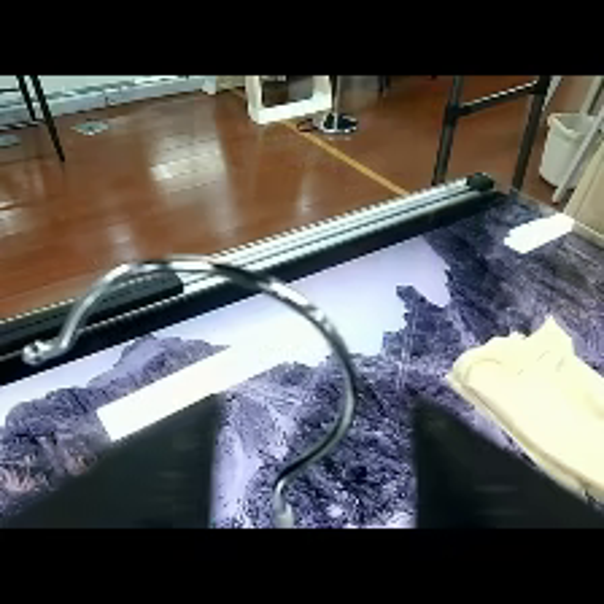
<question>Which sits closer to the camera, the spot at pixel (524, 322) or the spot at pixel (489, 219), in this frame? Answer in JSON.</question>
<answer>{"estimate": "spot at pixel (524, 322)"}</answer>
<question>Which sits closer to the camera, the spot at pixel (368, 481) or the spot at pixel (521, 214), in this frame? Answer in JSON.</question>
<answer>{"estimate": "spot at pixel (368, 481)"}</answer>
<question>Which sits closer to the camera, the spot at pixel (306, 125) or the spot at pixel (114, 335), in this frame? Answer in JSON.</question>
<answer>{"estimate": "spot at pixel (114, 335)"}</answer>
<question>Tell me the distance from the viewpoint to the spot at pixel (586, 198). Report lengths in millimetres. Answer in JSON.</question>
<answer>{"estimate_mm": 1093}</answer>
